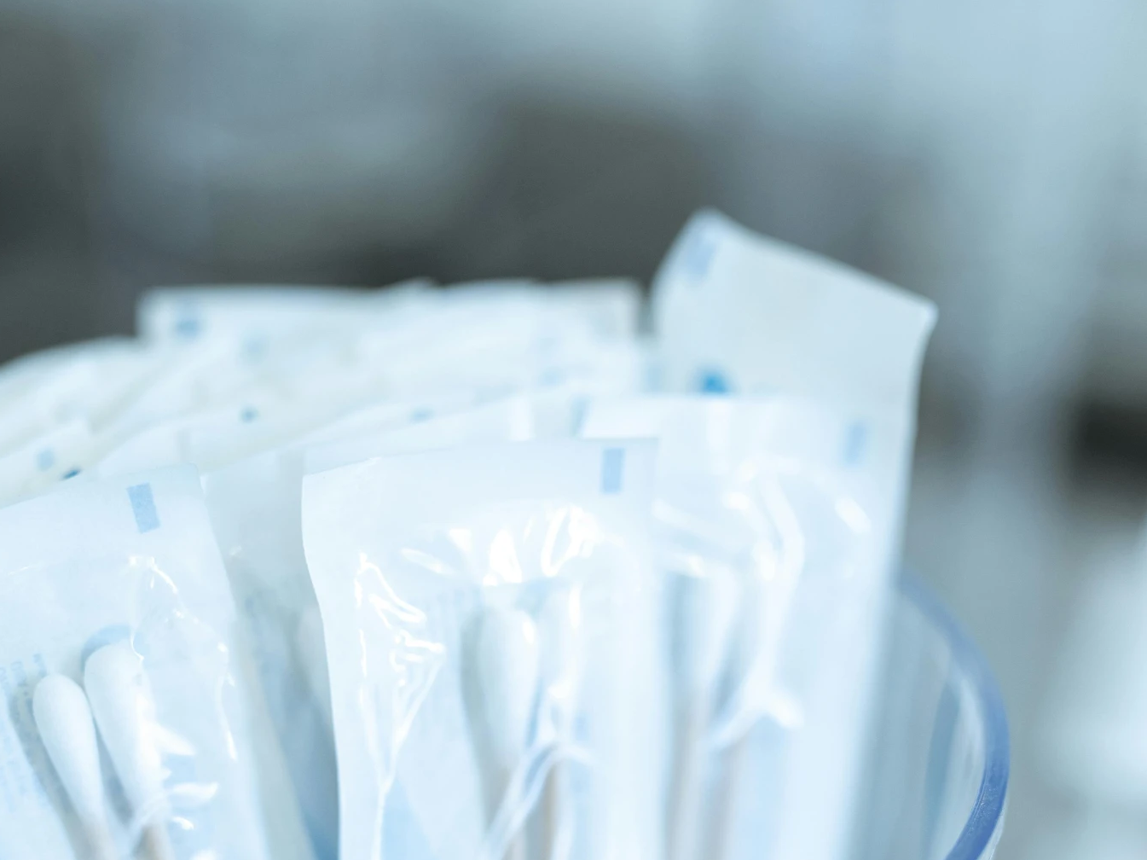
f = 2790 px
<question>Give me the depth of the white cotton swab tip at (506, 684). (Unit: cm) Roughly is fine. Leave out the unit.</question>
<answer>24</answer>
